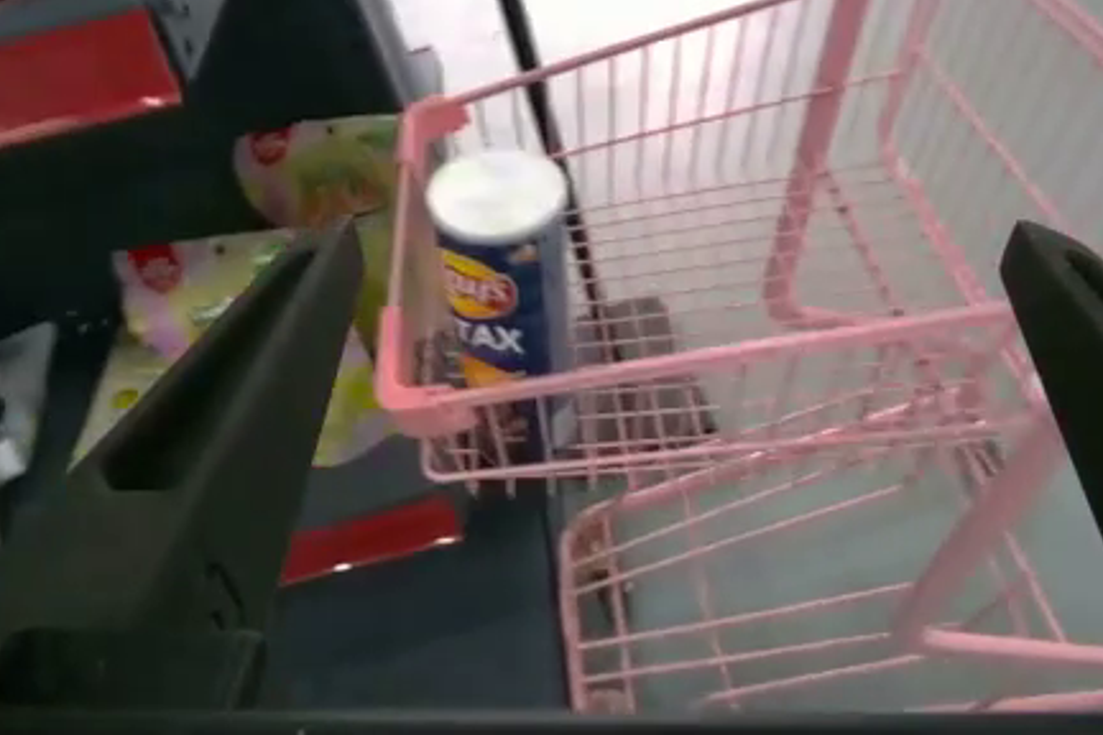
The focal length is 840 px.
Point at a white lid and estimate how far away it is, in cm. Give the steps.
Pixel: (496, 195)
Opposite edges: (427, 197), (565, 197)
Size in the image = 565 - 427 = 138 px
Real size ≈ 6.8 cm
Depth = focal length · real size / size in the image = 840 · 6.8 / 138 = 41.4 cm
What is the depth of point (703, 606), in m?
1.07
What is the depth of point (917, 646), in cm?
67.4
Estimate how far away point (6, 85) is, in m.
0.37
